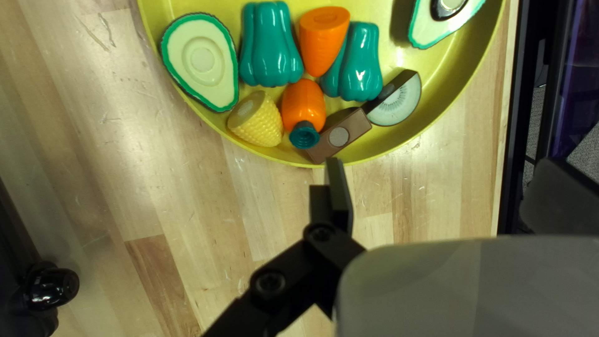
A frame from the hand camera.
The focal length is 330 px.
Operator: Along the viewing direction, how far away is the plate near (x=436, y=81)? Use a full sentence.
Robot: From the viewpoint of this photo, the plate near (x=436, y=81) is 27.2 cm away.
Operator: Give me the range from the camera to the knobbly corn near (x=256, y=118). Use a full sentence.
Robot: By my estimate, the knobbly corn near (x=256, y=118) is 23.0 cm from the camera.
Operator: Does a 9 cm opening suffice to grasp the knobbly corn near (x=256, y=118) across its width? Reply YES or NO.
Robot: YES.
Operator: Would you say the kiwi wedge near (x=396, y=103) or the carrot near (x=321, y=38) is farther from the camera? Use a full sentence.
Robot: Of the kiwi wedge near (x=396, y=103) and the carrot near (x=321, y=38), the camera is farther from the kiwi wedge.
